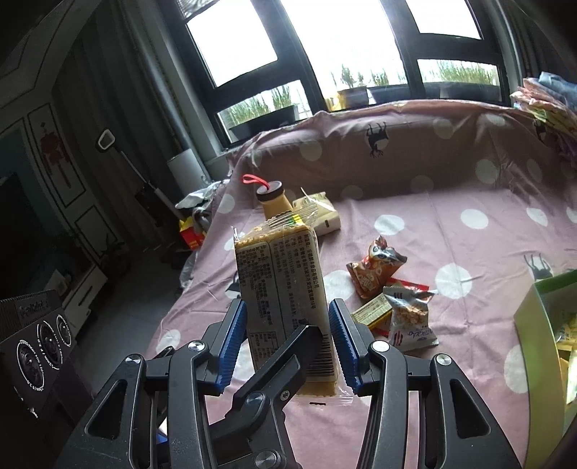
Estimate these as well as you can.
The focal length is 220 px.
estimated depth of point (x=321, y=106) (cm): 104.1
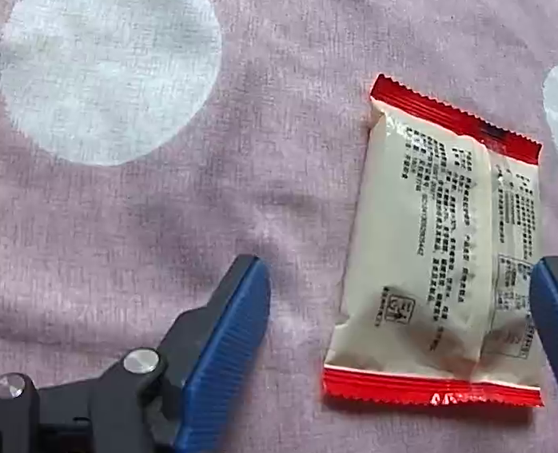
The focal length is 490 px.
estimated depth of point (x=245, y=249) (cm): 12.7
